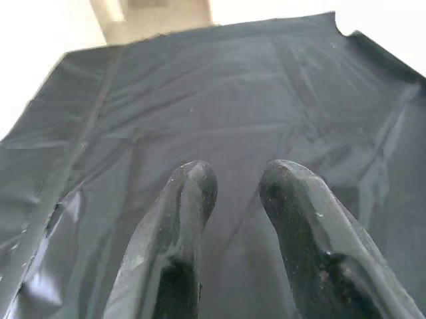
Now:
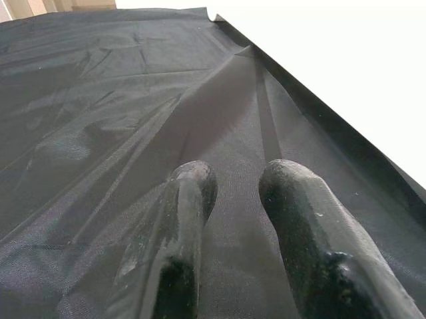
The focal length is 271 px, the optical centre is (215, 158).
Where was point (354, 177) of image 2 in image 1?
out of view
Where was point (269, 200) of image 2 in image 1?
on the gripper
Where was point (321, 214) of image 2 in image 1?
on the gripper
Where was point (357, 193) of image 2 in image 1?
out of view
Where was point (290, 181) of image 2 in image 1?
on the gripper
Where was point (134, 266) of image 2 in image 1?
on the gripper
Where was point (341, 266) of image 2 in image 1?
on the gripper
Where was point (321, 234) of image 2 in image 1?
on the gripper
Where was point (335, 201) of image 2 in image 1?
on the gripper
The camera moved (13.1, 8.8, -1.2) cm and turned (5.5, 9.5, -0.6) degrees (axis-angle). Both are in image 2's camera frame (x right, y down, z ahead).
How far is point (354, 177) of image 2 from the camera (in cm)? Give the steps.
Match in image 1: out of view, so can't triangulate
Depth ≈ 19.8 cm
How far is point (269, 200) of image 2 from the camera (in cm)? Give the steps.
Match in image 1: it moves with the camera, so can't triangulate
Depth ≈ 9.3 cm
